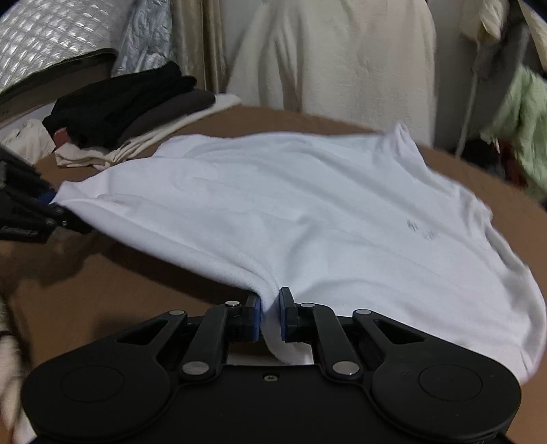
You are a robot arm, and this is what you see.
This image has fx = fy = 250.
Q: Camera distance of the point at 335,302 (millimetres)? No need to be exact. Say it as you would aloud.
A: one hundred seventy-eight millimetres
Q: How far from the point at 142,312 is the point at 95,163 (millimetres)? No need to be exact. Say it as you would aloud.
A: three hundred ninety millimetres
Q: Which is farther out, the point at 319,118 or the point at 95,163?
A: the point at 319,118
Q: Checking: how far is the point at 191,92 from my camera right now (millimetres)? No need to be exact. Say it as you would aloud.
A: five hundred forty-nine millimetres
